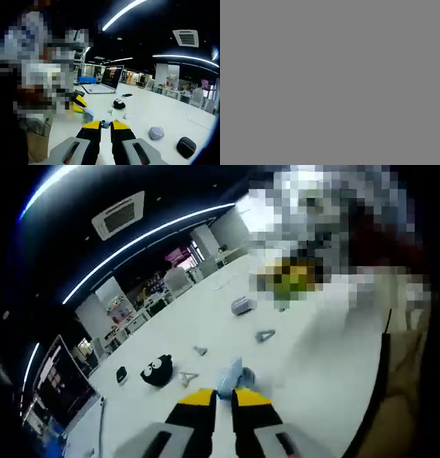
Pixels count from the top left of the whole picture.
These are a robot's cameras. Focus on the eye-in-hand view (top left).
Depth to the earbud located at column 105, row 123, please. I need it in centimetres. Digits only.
11
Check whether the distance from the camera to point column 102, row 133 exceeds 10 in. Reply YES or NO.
NO
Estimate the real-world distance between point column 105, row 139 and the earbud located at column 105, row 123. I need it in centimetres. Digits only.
8
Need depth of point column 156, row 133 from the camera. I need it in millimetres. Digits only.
136
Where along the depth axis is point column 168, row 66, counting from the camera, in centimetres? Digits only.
356
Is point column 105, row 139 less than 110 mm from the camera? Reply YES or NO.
NO
